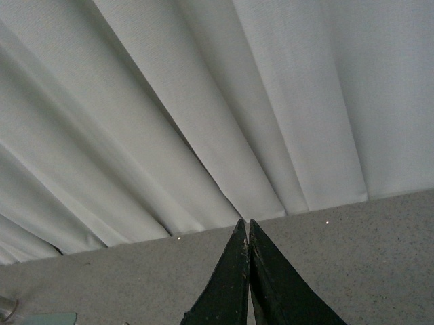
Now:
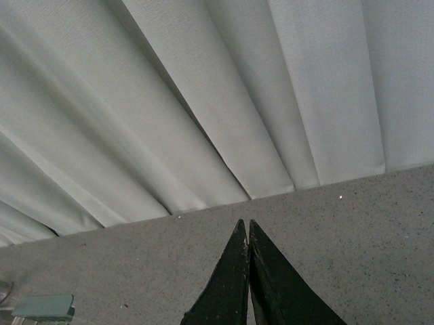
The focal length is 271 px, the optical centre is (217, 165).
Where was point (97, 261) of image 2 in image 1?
[100, 280]
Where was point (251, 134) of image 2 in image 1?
[244, 166]
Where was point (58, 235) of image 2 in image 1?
[63, 254]
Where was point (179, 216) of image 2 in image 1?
[179, 237]
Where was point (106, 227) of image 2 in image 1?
[109, 247]
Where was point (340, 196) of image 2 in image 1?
[327, 222]
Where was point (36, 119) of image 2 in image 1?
[51, 150]
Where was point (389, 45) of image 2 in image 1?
[362, 93]
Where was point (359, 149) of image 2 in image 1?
[342, 180]
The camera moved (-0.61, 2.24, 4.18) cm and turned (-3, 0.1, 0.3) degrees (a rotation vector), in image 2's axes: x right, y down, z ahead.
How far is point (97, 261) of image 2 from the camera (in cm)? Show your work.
Same point in image 1: (100, 280)
Lens distortion: small
With the camera's turn undone = (100, 280) rotated by (3, -0.1, -0.3) degrees = (102, 264)
Disparity in x = 102 - 97 = 5 px, too small to triangulate
Estimated depth ≈ 57.8 cm
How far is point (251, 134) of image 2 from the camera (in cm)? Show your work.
Same point in image 1: (244, 166)
Lens distortion: small
With the camera's turn undone = (244, 166) rotated by (3, -0.1, -0.3) degrees = (244, 152)
Disparity in y = 152 - 134 = 18 px
Pixels from centre = 152 - 165 = -13 px
Depth = (focal length * move down - pixels from centre * move ahead) / disparity = (271 * 2.24 - (-13) * 4.18) / 18 = (607.04 - (-54.34)) / 18 = 661.38 / 18 = 36.7 cm
